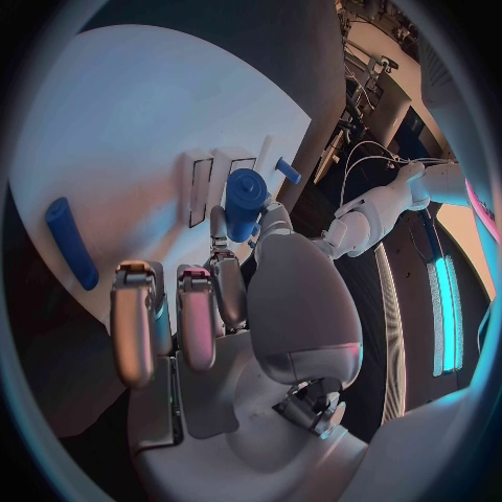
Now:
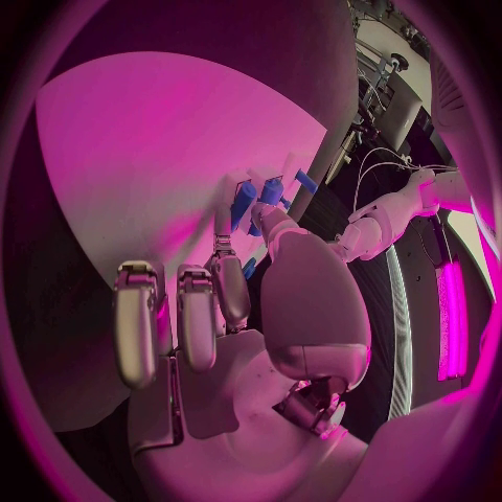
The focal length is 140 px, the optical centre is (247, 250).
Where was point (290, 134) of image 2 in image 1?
[266, 115]
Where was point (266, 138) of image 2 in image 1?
[235, 115]
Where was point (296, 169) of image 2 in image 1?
[277, 157]
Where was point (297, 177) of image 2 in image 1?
[279, 166]
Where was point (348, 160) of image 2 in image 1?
[337, 159]
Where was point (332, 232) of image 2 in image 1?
[318, 230]
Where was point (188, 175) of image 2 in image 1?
[138, 152]
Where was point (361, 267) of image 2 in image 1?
[349, 263]
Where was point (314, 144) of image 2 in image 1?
[297, 133]
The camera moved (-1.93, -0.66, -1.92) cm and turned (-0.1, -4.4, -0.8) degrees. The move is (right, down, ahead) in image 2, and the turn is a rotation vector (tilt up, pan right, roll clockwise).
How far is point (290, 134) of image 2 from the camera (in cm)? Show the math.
Match in image 1: (266, 115)
Lens distortion: too large to triangulate
Estimated depth ≈ 14.3 cm
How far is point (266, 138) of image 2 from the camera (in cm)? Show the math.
Match in image 1: (235, 115)
Lens distortion: too large to triangulate
Estimated depth ≈ 11.8 cm
